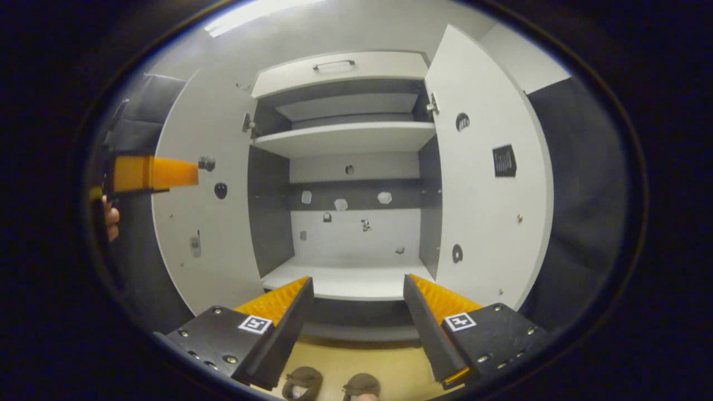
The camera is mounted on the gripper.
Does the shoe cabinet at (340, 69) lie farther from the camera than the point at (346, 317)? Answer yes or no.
No.

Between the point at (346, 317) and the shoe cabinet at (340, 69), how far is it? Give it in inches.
Just about 32.7 inches.

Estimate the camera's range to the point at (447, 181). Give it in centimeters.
Approximately 32.4 centimeters.

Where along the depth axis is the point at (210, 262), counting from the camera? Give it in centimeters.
Maybe 25.0 centimeters.

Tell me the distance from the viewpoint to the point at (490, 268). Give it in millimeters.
Somewhere near 169 millimeters.

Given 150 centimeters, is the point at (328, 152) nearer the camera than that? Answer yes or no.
Yes.

